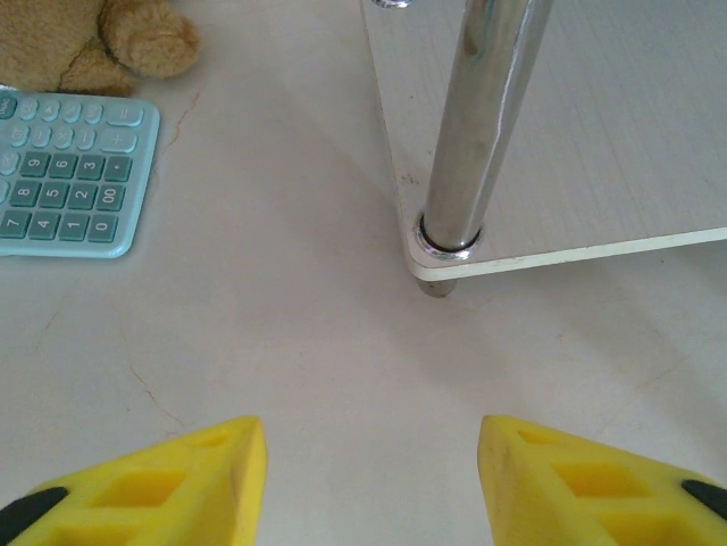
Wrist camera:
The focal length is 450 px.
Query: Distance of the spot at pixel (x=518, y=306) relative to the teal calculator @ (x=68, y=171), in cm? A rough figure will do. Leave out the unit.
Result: 29
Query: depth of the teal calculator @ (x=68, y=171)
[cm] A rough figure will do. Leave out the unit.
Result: 28
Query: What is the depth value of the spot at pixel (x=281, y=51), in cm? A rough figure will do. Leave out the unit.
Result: 34
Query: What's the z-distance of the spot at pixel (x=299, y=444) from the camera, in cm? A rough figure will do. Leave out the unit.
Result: 23
